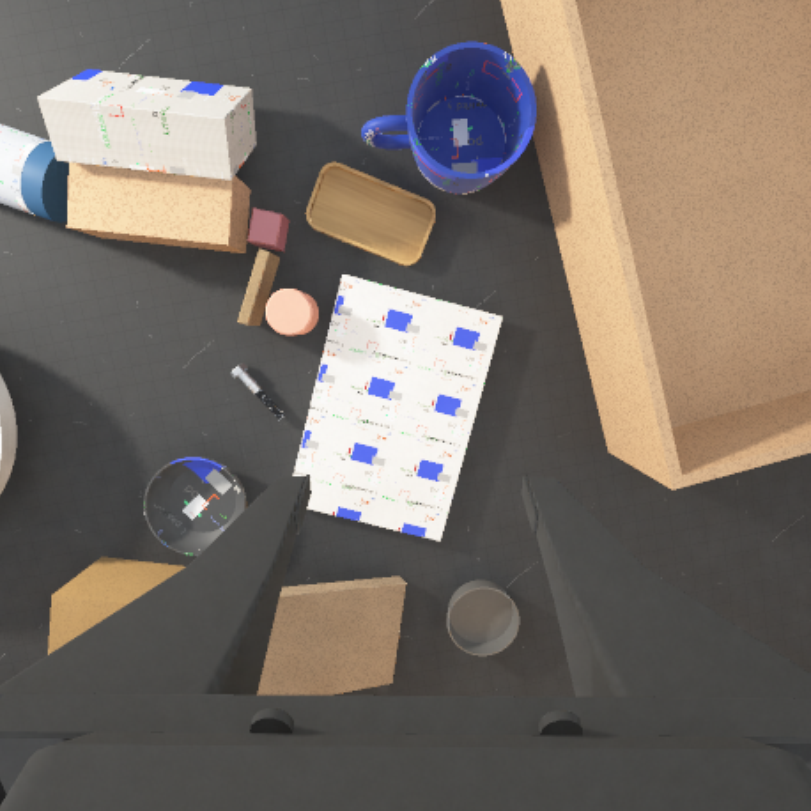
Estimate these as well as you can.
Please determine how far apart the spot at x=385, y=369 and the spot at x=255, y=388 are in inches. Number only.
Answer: 4.1
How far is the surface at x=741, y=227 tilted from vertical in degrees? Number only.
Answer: 90
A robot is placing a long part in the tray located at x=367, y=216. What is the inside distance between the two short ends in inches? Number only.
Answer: 3.5
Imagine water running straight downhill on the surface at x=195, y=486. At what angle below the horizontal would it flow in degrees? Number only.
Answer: 0
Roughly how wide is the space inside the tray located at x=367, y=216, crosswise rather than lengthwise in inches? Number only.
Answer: 1.9
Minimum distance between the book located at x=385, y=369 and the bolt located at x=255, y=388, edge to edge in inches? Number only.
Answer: 0.7
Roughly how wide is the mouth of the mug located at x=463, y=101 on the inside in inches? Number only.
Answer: 3.1
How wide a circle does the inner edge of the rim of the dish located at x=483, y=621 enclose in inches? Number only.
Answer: 2.3
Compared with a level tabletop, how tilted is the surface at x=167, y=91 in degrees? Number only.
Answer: 54
